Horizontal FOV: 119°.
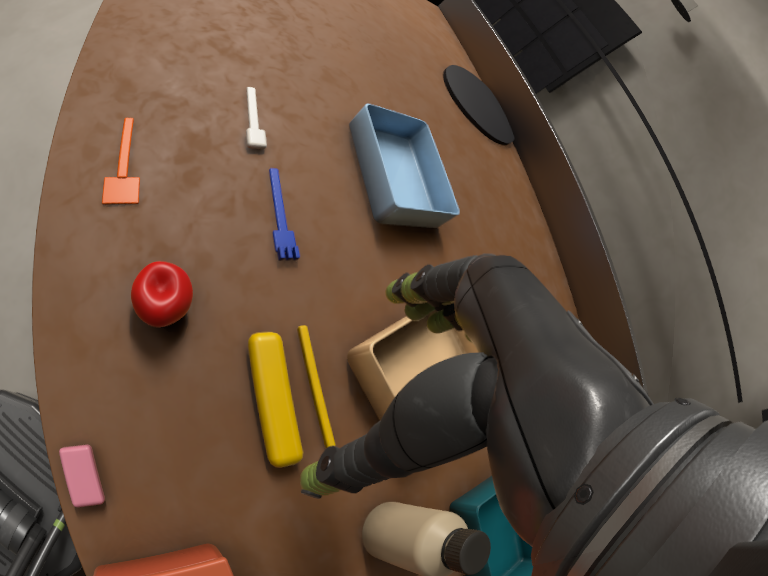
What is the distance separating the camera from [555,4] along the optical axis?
3.172 m

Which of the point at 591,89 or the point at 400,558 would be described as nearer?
the point at 400,558

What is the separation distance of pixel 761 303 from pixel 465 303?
4.219 m

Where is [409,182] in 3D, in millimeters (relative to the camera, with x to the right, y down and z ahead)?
(40, -166, 566)

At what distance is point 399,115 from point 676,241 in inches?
152.55

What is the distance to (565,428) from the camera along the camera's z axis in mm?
67

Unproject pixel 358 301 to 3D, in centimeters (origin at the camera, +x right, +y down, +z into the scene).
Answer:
(-3.0, 1.6, 43.7)

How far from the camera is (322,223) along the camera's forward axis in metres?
0.442

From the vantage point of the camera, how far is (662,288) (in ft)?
10.308

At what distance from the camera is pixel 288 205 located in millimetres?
421

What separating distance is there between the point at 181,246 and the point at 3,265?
1.129 m

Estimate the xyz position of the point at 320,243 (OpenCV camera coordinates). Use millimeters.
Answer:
(-75, -52, 431)

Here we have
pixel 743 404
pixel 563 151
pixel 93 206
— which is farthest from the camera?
pixel 743 404

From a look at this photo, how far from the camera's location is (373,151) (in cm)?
48.4

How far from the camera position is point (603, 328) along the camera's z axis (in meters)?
0.755

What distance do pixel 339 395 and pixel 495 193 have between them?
1.805ft

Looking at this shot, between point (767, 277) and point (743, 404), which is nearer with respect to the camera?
point (767, 277)

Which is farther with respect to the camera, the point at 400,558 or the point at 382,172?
the point at 382,172

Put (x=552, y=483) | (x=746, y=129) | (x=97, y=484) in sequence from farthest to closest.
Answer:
(x=746, y=129)
(x=97, y=484)
(x=552, y=483)

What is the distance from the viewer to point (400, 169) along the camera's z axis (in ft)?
1.851

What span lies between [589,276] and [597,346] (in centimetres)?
81.3

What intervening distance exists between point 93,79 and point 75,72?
3.1 cm

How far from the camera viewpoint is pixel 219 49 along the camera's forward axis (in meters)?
0.427
